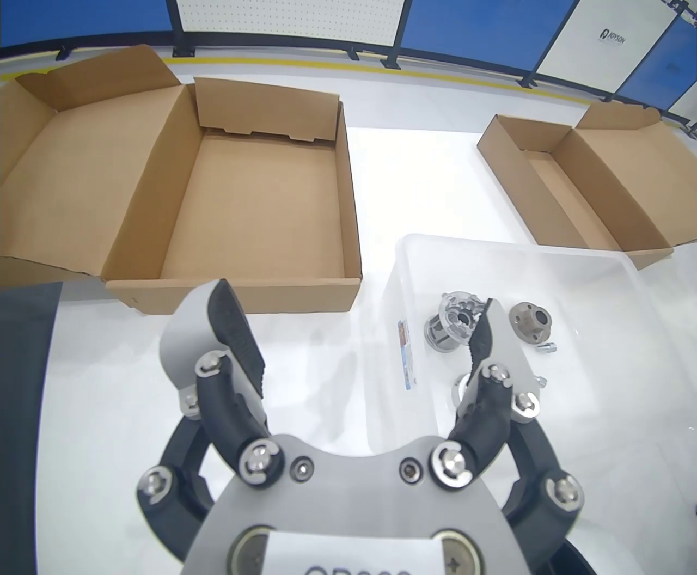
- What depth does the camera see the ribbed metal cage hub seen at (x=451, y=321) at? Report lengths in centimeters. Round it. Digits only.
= 26
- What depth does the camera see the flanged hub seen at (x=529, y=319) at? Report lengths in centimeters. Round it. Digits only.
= 32
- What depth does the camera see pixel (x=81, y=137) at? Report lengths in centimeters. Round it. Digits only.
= 29
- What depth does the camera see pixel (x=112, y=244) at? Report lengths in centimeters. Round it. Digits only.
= 22
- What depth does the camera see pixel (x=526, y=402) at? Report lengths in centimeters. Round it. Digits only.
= 8
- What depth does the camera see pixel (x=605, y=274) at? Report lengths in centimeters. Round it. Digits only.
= 31
